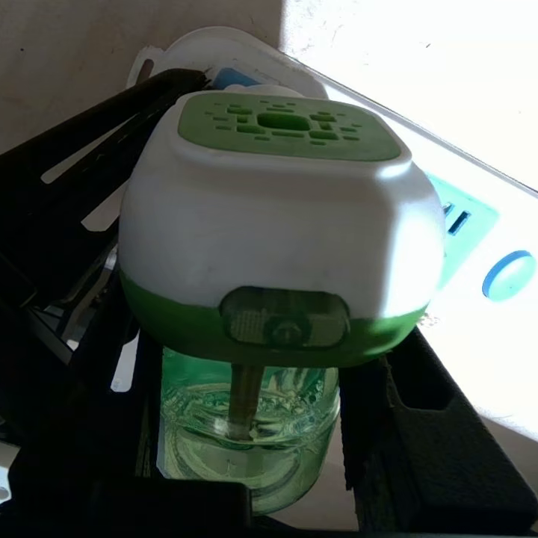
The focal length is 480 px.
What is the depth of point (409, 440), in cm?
7.4
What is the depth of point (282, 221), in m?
0.070
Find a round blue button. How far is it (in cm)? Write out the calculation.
Position in the image: (510, 274)
Edges: (487, 298), (531, 254)
Apparent size = √((531 − 487)² + (298 − 254)²) = 62 px
True size ≈ 2.1 cm
Depth = focal length × true size ÷ apparent size = 480 × 2.1 ÷ 62 = 16.3 cm
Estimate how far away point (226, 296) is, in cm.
7.3
